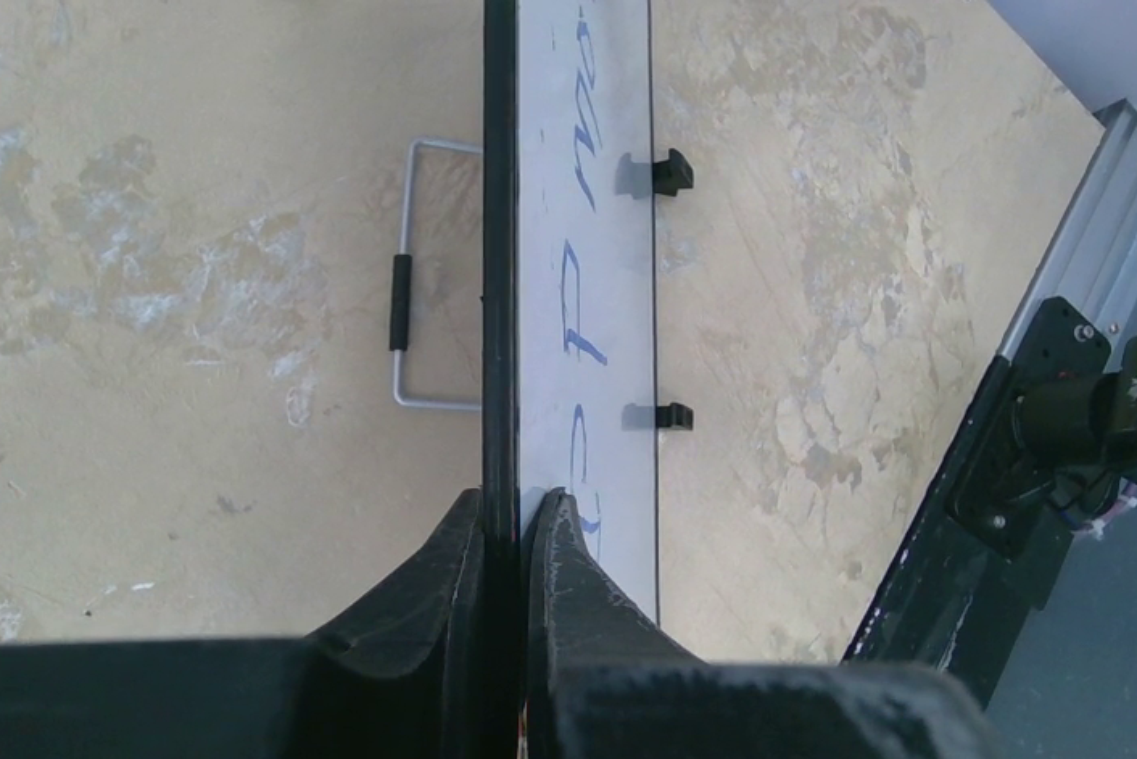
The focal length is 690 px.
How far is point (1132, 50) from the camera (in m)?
0.55
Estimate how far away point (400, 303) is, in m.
0.38
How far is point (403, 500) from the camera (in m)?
0.38
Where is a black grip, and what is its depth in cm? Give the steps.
Pixel: (403, 258)
Opposite edges: (398, 350), (402, 254)
Apparent size = √((402 − 398)² + (350 − 254)²) = 96 px
Real size ≈ 5.4 cm
Depth = focal length × real size / apparent size = 690 × 5.4 / 96 = 38.8 cm
